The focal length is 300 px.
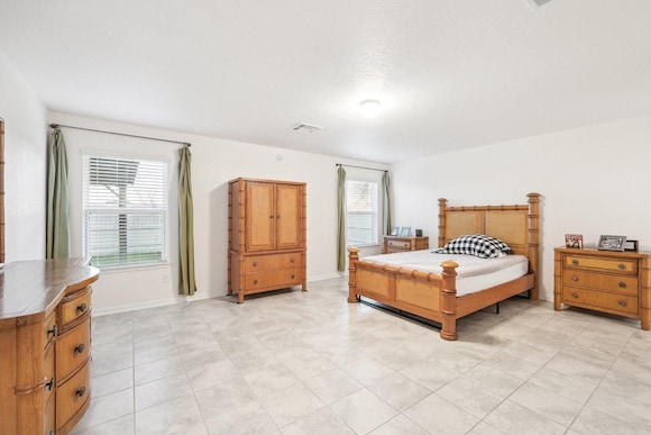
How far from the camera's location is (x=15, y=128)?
244cm

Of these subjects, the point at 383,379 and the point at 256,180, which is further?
the point at 256,180

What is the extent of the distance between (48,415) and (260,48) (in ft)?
7.84

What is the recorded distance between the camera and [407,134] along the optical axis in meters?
4.31

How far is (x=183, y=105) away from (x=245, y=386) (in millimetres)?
2792

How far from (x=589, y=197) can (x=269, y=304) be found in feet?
14.7

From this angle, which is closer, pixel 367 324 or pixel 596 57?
pixel 596 57

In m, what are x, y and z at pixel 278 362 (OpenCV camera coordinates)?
(-0.39, 1.20, 2.46)

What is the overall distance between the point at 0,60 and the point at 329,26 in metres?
2.36

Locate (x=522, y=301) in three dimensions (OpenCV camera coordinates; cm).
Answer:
(281, 120, 419)

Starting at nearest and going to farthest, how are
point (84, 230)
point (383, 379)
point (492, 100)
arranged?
point (383, 379) < point (492, 100) < point (84, 230)

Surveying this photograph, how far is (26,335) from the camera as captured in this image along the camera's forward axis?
1.13 metres

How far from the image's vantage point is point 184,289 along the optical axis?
13.3ft

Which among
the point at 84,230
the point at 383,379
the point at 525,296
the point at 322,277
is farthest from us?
the point at 322,277

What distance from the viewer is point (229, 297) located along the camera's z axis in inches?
176

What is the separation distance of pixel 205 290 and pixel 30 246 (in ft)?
6.72

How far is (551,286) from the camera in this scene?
4174 millimetres

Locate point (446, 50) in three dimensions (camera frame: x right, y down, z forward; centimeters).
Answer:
(86, -119, 214)

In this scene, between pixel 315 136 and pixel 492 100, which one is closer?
pixel 492 100

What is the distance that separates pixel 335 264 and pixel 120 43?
4574mm

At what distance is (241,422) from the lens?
1.75m

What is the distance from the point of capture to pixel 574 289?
3614mm

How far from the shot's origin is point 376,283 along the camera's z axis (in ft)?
12.6
